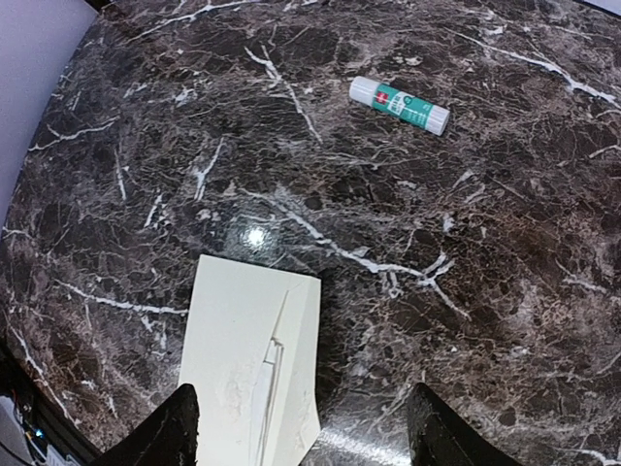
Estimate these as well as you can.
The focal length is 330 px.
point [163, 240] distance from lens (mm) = 327
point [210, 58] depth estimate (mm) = 362
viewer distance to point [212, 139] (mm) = 333
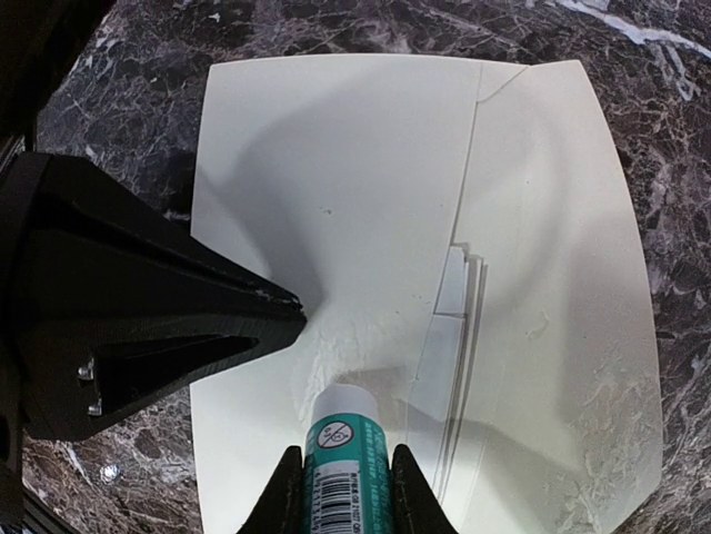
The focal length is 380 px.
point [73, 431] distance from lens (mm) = 79
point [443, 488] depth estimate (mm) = 114
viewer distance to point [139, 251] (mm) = 79
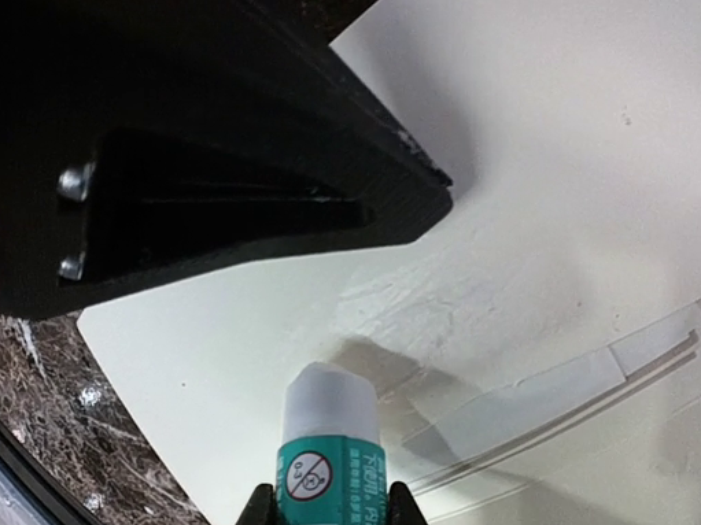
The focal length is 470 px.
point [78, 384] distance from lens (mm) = 161
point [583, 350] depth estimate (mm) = 88
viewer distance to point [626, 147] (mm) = 77
